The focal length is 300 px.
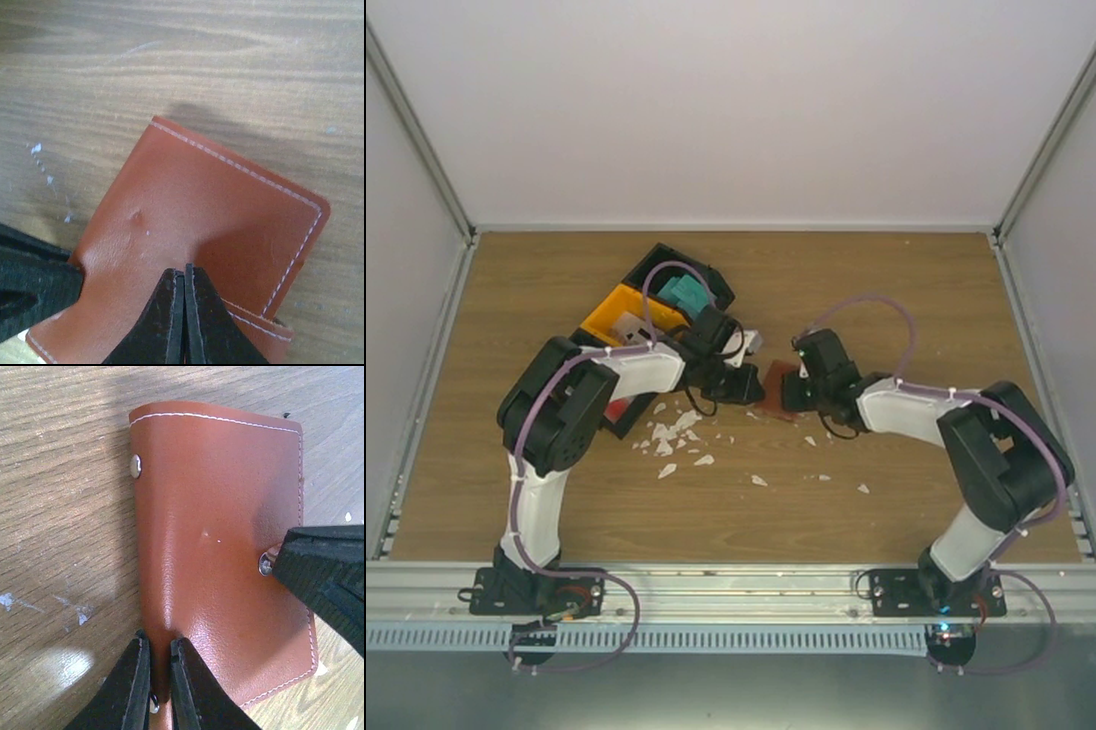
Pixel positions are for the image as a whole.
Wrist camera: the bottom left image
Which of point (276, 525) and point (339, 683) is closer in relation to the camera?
point (276, 525)

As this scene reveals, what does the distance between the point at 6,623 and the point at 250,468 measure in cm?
8.8

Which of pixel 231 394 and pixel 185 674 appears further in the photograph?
pixel 231 394

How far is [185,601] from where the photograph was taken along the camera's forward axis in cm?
9.0

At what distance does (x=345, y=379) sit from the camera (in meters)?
0.18

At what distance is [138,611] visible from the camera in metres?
0.10

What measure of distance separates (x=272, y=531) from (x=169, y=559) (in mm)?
47

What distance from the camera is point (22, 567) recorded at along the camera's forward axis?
0.07 m

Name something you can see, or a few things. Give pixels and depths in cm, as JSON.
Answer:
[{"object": "card holder", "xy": [213, 517], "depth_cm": 9.4}]

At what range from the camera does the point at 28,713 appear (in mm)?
76

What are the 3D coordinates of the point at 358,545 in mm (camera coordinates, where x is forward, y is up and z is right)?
(89, 1, 51)

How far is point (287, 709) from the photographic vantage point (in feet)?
0.51

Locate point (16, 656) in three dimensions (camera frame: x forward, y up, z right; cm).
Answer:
(7.4, -2.9, -4.3)

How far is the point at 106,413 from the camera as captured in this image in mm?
88

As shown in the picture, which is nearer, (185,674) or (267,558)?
(185,674)

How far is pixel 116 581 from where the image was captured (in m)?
0.09

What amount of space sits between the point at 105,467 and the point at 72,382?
25 mm

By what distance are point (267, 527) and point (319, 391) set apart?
101 mm
